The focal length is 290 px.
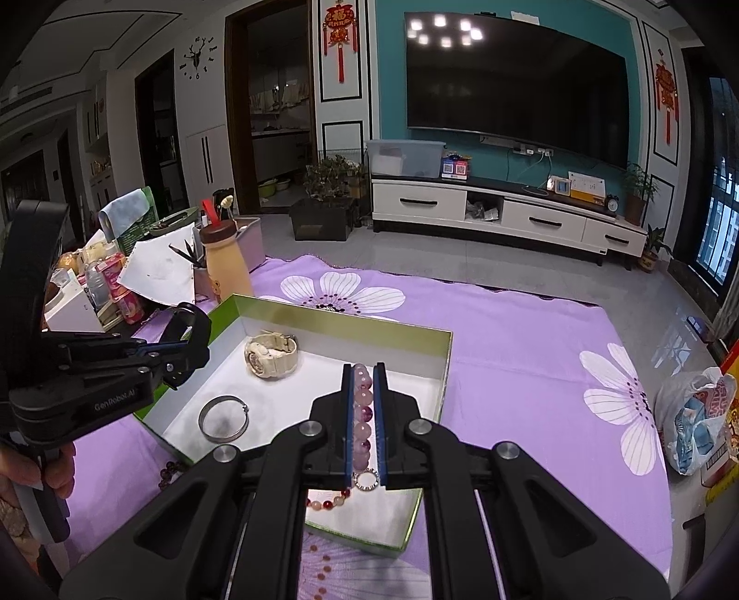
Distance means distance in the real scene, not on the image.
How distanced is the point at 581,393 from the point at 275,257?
168.6 cm

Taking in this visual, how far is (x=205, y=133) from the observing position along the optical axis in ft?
6.917

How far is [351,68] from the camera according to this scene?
153.2 cm

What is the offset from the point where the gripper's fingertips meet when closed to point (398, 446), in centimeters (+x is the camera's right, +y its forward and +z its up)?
(0.8, -5.7, -0.5)

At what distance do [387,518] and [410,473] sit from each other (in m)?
0.179

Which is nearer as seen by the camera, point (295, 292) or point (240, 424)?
point (240, 424)

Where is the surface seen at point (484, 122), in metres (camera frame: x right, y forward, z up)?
(0.789, 1.498, 1.181)

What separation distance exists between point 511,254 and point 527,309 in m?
1.405

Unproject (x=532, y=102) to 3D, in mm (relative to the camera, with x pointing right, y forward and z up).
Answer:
(1111, 1296, 1312)

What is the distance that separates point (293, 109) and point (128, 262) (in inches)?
157.05

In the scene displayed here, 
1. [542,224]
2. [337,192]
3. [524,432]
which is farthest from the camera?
[337,192]

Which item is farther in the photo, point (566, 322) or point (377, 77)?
point (377, 77)

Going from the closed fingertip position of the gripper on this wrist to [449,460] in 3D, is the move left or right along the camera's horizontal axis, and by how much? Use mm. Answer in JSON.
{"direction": "right", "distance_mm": 20}

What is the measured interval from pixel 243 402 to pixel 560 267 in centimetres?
184.0

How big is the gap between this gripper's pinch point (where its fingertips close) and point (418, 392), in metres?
0.188

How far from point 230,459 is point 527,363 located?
0.361 metres

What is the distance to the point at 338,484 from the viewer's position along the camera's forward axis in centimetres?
6.4

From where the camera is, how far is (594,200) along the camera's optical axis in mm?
1460

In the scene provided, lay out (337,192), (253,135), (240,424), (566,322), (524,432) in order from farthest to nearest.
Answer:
(253,135) → (337,192) → (566,322) → (240,424) → (524,432)

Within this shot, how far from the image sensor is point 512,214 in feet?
5.083

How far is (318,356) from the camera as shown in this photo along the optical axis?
0.348m

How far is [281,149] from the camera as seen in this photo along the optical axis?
9.975 feet

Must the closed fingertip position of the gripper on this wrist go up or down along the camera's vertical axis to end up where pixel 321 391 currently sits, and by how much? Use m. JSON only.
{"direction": "down", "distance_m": 0.065}

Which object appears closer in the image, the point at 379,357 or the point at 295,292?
the point at 379,357

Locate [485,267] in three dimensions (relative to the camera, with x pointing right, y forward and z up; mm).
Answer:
(673, 1486, 186)

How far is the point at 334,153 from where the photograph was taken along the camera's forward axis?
1953 mm

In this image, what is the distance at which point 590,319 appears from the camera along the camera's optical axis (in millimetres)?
381
